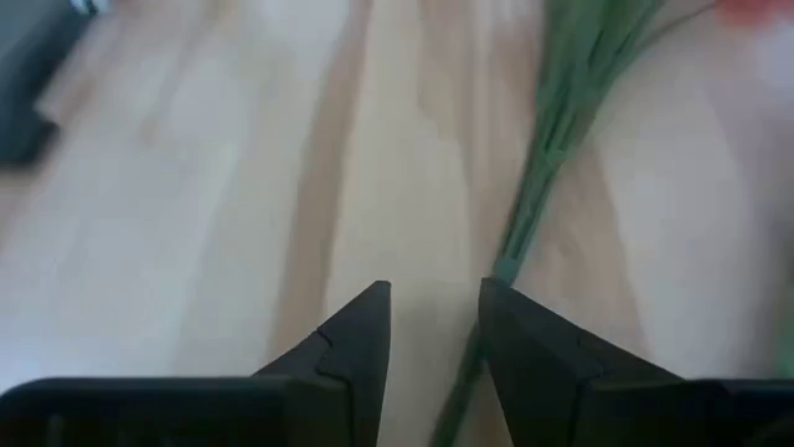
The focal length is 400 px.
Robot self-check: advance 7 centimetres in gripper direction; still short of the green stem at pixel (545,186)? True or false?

false

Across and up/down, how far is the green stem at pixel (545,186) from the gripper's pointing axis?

3.8 centimetres to the right, then 2.1 centimetres up

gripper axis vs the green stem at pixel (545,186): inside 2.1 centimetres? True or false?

false

